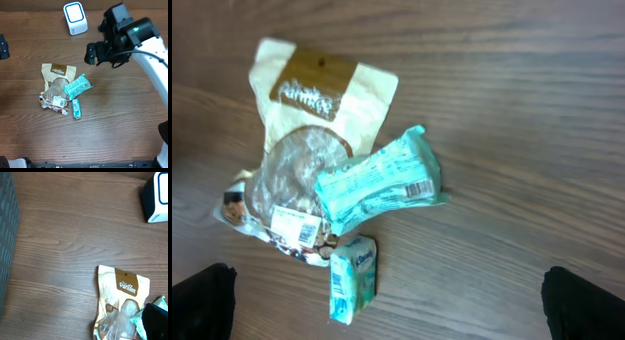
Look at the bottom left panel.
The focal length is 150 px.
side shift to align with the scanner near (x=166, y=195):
Right by 25.7 cm
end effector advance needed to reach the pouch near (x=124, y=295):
21.6 cm
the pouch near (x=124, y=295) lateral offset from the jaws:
Right by 13.5 cm
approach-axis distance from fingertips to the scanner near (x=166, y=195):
35.6 cm
